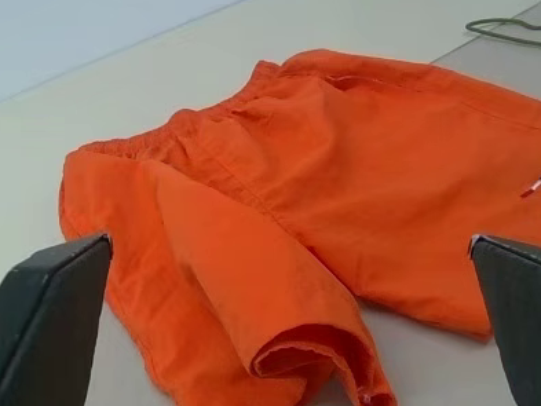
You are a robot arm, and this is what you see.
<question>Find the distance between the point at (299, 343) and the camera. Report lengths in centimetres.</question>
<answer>24.0</answer>
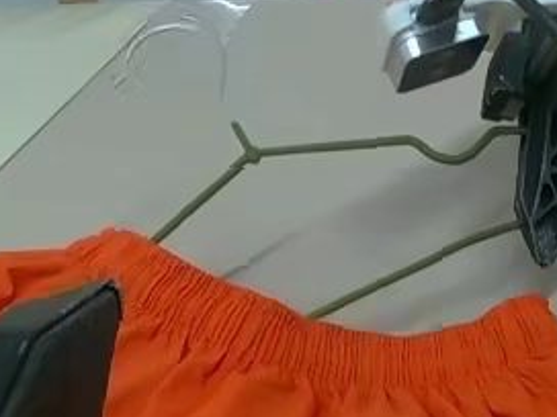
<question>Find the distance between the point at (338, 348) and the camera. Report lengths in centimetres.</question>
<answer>34.2</answer>
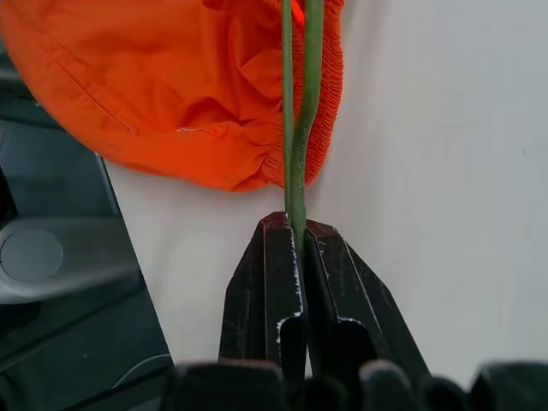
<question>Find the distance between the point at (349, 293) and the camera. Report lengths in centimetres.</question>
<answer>6.3</answer>
